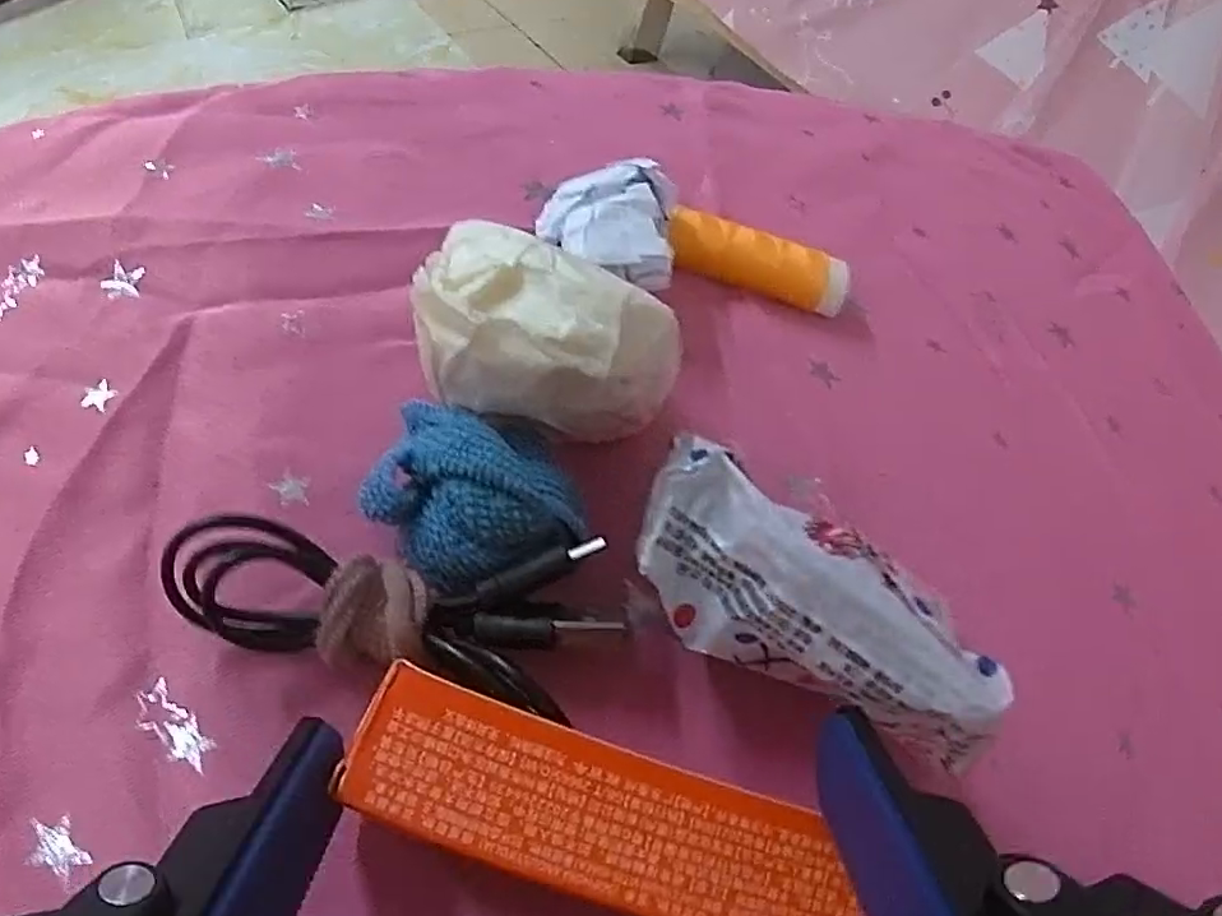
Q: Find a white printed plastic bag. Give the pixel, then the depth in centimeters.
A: (814,606), 11 centimetres
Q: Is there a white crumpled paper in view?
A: yes
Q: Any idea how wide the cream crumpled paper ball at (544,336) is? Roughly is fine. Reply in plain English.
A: To grasp the cream crumpled paper ball at (544,336), the gripper must open about 3 centimetres.
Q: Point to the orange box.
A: (609,827)
